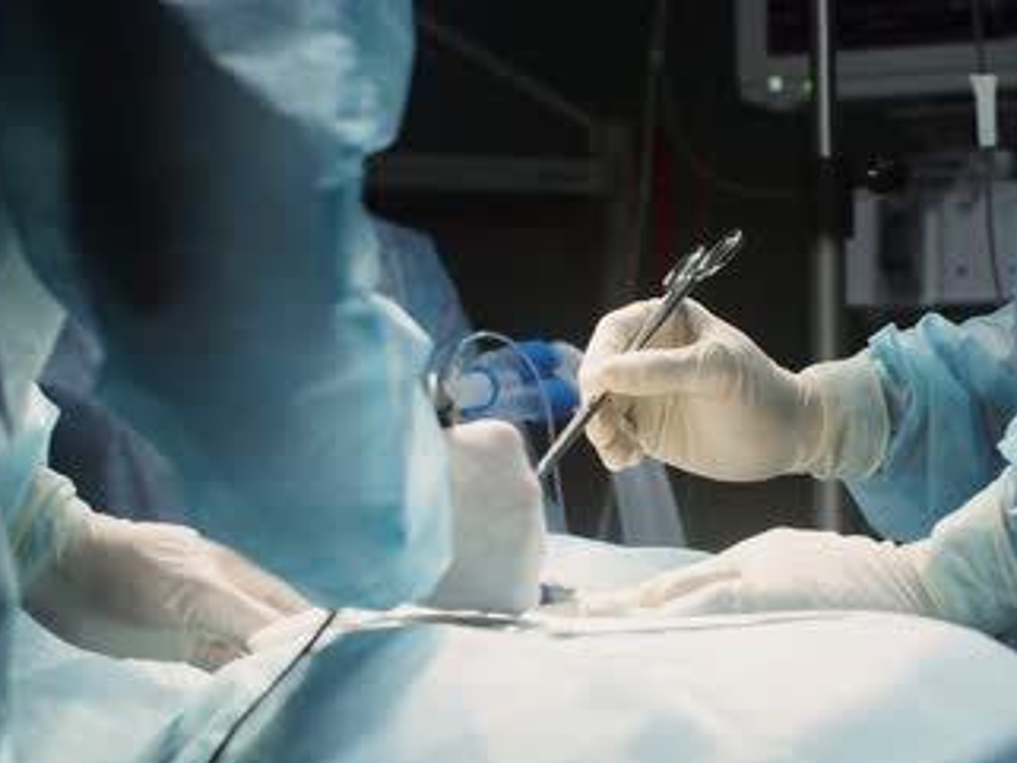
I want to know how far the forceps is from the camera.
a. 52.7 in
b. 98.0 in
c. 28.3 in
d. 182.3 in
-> a
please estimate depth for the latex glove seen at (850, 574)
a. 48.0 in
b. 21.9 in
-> a
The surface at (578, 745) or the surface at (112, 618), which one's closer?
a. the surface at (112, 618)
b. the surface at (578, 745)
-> b
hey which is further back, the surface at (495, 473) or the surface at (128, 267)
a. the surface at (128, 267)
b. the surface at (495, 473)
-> b
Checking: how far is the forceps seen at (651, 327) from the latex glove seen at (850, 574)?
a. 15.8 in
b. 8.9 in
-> b
